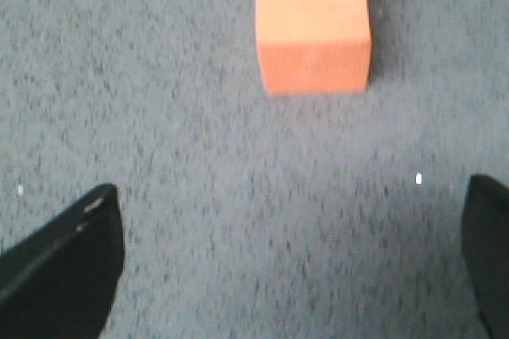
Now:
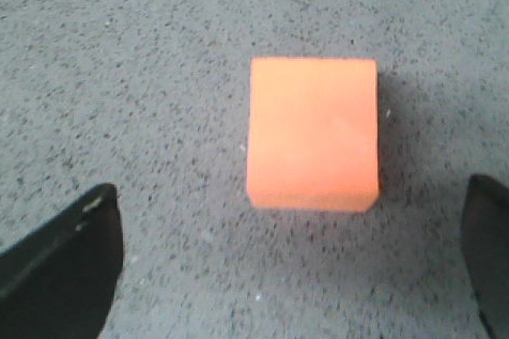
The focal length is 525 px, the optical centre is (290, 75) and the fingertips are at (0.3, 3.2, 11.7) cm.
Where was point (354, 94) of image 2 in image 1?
out of view
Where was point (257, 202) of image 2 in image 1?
[267, 81]
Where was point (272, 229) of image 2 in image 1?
[282, 111]
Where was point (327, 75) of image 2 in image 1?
out of view
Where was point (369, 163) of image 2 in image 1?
[361, 17]
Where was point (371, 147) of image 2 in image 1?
[362, 4]
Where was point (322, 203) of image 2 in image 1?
[324, 70]
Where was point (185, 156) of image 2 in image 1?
[202, 57]
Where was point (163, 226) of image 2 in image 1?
[186, 115]
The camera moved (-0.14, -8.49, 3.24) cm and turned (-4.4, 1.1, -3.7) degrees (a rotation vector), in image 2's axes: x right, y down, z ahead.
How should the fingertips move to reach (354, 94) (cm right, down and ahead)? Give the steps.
Match in image 1: out of view, so can't triangulate
Estimated depth ≈ 24.2 cm
Right of the camera = (x - centre x) · depth / focal length = (354 - 290) · 24.2 / 525 = 3.0 cm
Down from the camera = (y - centre y) · depth / focal length = (94 - 75) · 24.2 / 525 = 0.9 cm
Offset = (right, down, depth) - fingertips = (3.0, 0.9, 24.2) - (0.3, 3.2, 11.7) = (2.7, -2.3, 12.5) cm
If I closed now, would that point be between the fingertips? no
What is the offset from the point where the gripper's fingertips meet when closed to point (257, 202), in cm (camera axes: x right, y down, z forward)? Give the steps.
Match in image 1: (267, 81)
Lens distortion: small
Without the rotation = (267, 81) rotated by (4.4, -1.1, 3.7) degrees = (258, 39)
Disparity in y = 39 - 202 = -163 px
Pixels from centre = 39 - 75 = -36 px
Depth = (focal length · move down - pixels from centre · move ahead) / disparity = (525 · (-8.49) - (-36) · 3.24) / (-163) = (-4457.25 - (-116.64)) / (-163) = -4340.61 / (-163) = 26.6 cm
Right of the camera = (x - centre x) · depth / focal length = (257 - 290) · 26.6 / 525 = -1.7 cm
Down from the camera = (y - centre y) · depth / focal length = (202 - 75) · 26.6 / 525 = 6.4 cm
Offset = (right, down, depth) - fingertips = (-1.7, 6.4, 26.6) - (0.3, 3.2, 11.7) = (-2.0, 3.2, 14.9) cm
If I closed now, would that point be between the fingertips? no
